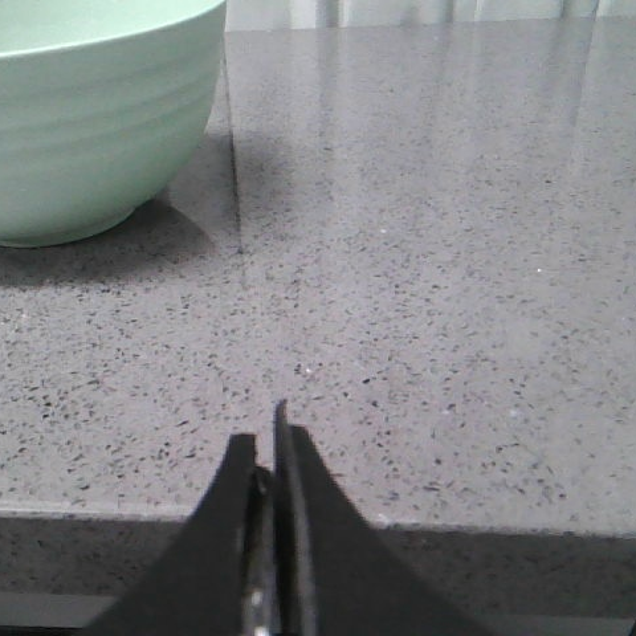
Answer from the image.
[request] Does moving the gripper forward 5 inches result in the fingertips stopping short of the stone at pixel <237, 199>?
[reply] Yes.
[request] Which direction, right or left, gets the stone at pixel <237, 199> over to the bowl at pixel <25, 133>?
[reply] Left.
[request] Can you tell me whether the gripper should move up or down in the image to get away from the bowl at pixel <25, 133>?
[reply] Down.
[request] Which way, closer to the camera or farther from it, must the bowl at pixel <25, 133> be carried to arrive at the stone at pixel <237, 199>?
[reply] Farther.
